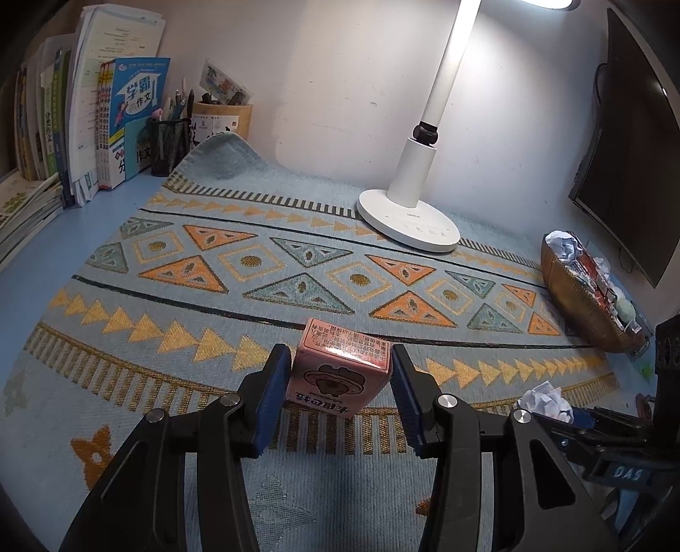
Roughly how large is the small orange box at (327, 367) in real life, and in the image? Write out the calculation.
Physical span ≈ 4.2 cm
Edge pixels: (294, 357), (384, 385)
Span in pixels = √((384 - 294)² + (385 - 357)²) = 94 px
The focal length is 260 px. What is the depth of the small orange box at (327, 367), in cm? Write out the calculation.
Depth = focal length · physical span / span in pixels = 260 · 4.2 / 94 = 11.6 cm
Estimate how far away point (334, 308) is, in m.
0.206
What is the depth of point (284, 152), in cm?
40.1
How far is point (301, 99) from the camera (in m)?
0.344
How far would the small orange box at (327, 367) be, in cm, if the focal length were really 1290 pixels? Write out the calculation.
Depth = focal length · physical span / span in pixels = 1290 · 4.2 / 94 = 57.6 cm
